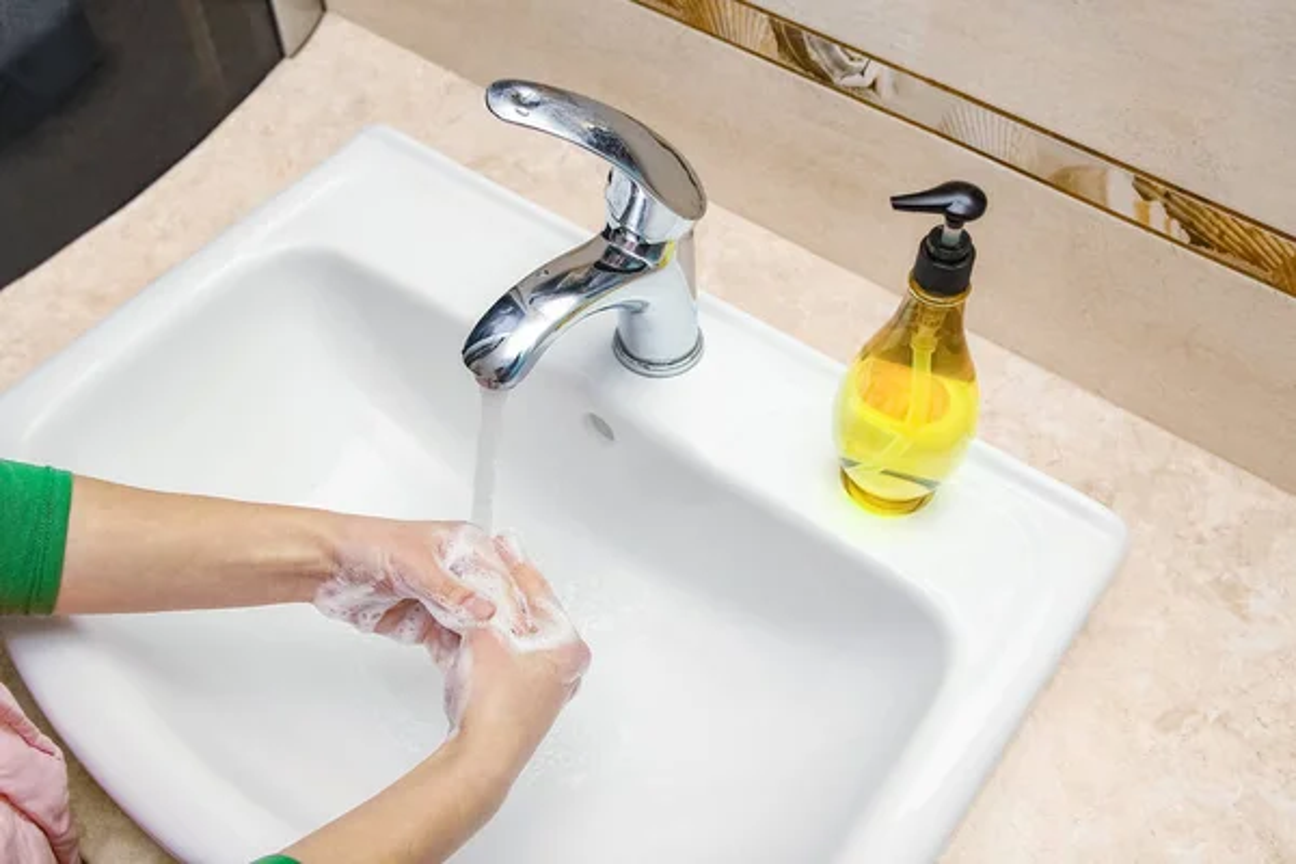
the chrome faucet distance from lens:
1.017 metres
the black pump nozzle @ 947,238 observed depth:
0.911 metres
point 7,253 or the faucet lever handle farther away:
Point 7,253
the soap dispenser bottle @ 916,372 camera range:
0.980 metres
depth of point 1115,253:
1.019 metres
